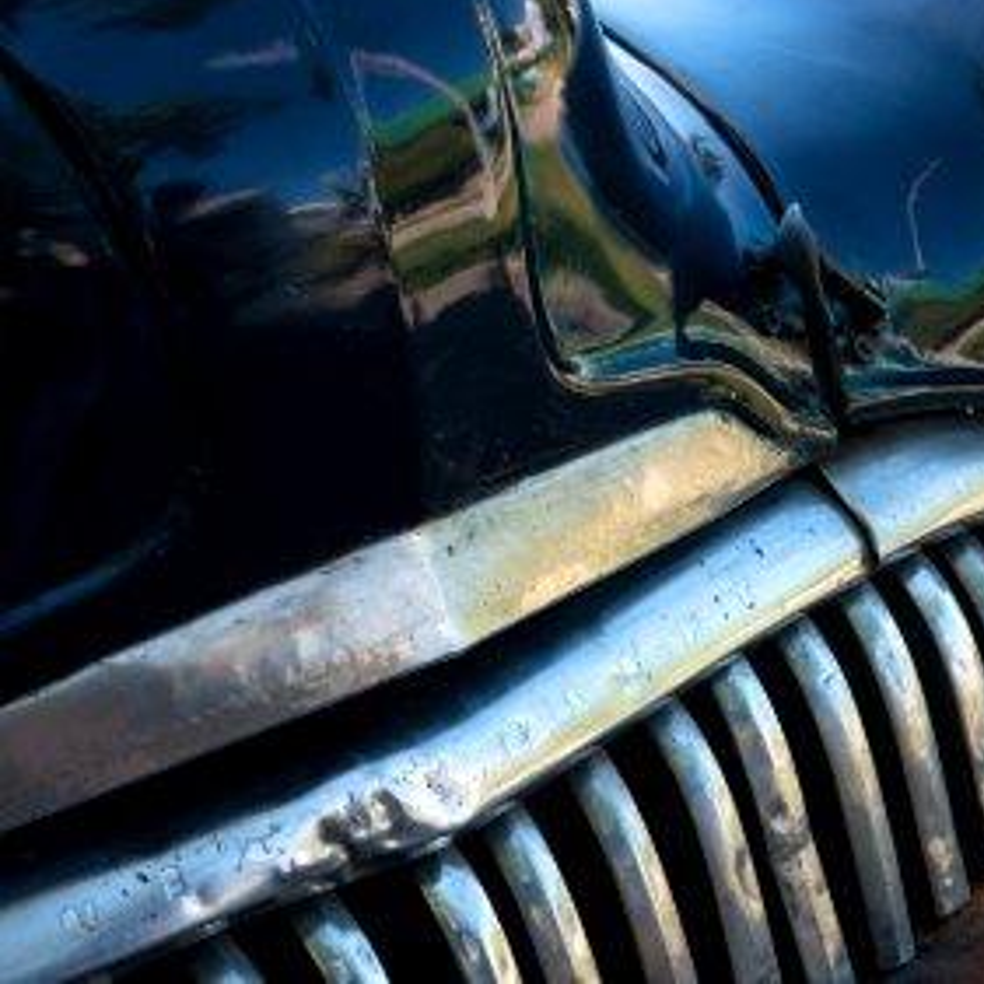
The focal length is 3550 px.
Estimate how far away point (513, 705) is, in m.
1.693
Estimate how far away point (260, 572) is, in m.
1.644
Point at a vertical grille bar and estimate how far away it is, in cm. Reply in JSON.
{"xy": [852, 789], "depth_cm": 181.7}
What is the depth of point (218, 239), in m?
1.609
